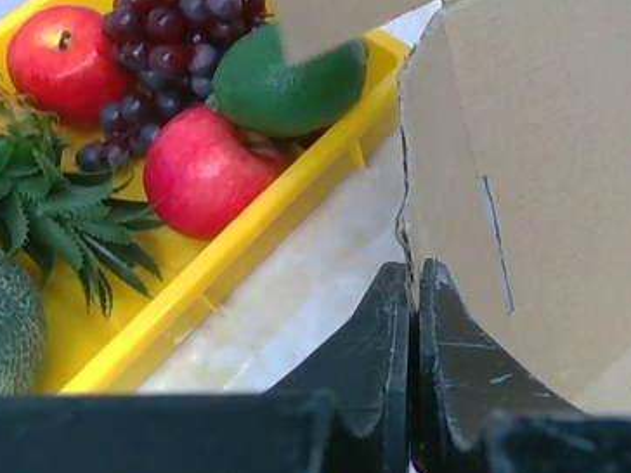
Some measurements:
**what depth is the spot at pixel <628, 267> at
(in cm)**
28.7

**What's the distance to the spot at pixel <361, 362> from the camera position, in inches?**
3.6

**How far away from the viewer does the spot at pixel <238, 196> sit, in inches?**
14.8

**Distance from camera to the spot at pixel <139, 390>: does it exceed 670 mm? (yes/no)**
no

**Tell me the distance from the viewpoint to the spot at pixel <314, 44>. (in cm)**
18.0

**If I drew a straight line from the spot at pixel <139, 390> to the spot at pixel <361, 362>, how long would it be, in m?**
0.338

